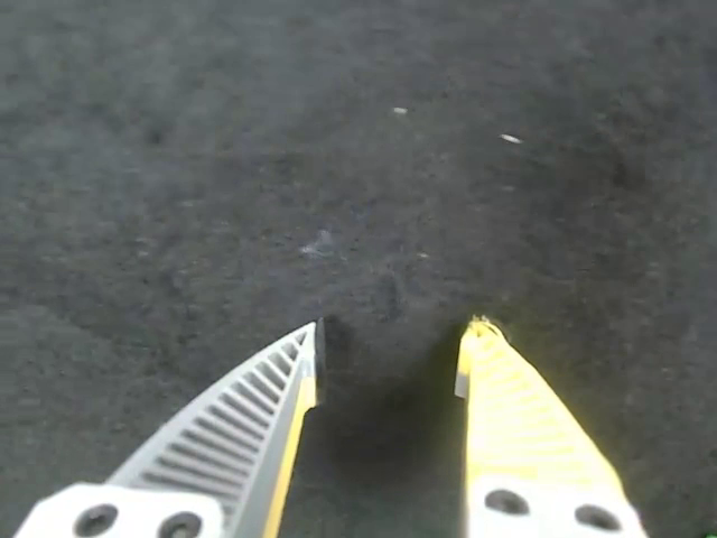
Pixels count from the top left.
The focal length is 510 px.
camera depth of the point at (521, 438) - 3 in.
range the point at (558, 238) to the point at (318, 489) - 4 in.
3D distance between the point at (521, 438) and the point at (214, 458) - 2 in.
